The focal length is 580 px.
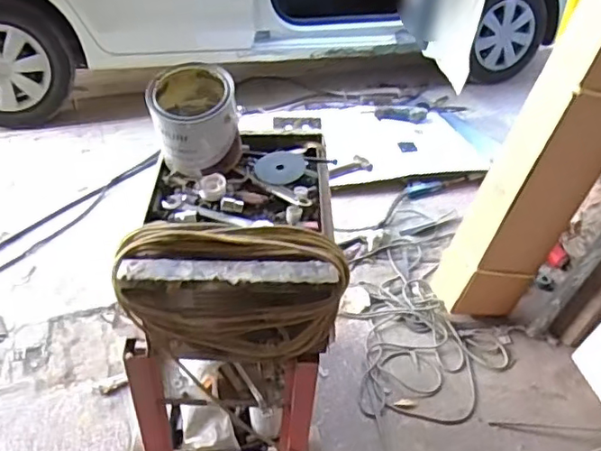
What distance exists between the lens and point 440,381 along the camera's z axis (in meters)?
1.796

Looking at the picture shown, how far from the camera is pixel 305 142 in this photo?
3.800ft

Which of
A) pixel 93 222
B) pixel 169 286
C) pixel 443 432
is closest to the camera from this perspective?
pixel 169 286

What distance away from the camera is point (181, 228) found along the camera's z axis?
3.088 feet

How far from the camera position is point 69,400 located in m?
1.684

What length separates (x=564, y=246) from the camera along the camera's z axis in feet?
7.745

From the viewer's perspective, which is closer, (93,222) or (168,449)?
(168,449)

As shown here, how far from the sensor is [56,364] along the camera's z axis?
177.3 cm

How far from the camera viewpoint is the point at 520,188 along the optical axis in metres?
1.713

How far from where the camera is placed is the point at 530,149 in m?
1.668

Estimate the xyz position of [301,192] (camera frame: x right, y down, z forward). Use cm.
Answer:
(0.1, -5.9, 105.0)

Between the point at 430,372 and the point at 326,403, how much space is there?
0.343 m

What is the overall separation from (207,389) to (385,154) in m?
1.724

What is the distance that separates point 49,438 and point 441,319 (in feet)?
4.112

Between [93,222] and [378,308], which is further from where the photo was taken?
[93,222]

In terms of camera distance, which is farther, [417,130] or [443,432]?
[417,130]

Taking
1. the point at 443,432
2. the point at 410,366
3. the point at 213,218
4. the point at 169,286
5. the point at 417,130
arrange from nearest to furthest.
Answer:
the point at 169,286, the point at 213,218, the point at 443,432, the point at 410,366, the point at 417,130

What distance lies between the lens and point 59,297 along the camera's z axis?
6.403 ft

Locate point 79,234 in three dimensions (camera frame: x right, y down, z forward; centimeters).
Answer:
(-83.4, 3.6, 218.8)

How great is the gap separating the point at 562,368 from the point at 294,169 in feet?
4.246

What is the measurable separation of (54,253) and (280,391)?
1.192 meters

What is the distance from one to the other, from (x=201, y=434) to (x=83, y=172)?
58.05 inches

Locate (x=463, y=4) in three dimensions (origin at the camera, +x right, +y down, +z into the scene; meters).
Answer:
(0.628, -0.849, 2.261)
